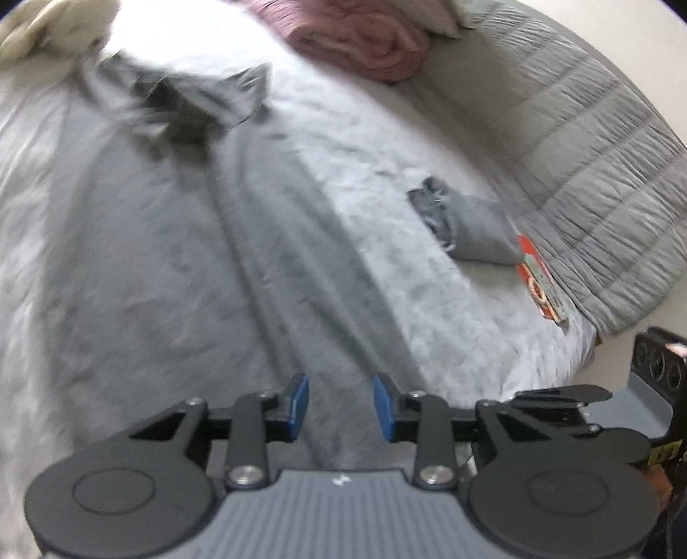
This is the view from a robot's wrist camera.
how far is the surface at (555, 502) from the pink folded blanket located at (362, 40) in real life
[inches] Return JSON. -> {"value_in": 44.9}
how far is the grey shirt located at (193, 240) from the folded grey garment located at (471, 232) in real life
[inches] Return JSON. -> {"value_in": 14.5}
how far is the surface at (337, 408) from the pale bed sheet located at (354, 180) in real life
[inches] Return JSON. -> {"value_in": 11.9}
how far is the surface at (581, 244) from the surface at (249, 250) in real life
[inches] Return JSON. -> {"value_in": 32.1}
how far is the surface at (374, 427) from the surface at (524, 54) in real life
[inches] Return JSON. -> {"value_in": 46.7}
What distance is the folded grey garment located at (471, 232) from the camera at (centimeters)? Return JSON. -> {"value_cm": 43.7}
